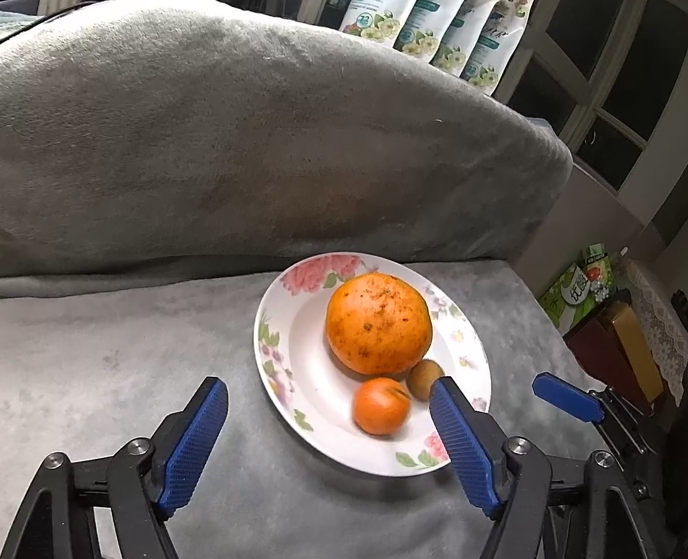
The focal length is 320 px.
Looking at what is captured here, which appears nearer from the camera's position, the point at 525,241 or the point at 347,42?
the point at 347,42

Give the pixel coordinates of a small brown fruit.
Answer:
[424,378]

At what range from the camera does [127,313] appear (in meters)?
0.19

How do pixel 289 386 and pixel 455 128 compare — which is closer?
pixel 289 386

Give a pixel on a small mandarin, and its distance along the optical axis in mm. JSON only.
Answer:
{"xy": [381, 406], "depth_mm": 179}

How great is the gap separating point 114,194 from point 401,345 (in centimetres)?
19.9

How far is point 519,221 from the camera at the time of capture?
37.1cm

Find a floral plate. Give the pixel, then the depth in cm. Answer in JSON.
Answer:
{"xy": [304, 361], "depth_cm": 21.0}

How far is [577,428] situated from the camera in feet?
0.81

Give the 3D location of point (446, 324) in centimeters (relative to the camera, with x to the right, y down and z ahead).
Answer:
(8.8, 3.8, 26.4)

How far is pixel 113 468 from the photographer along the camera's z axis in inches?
2.19

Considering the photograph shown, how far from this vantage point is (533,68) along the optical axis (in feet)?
3.43

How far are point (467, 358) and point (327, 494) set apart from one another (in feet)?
0.49

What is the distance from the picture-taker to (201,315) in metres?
0.21

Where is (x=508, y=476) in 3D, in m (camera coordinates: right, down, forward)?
(0.044, 0.051, 0.065)

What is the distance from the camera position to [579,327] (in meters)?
0.63

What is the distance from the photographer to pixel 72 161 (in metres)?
0.12

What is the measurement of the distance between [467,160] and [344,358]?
207 millimetres

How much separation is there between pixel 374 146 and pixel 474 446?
19.9cm

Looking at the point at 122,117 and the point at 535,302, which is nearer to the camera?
the point at 122,117
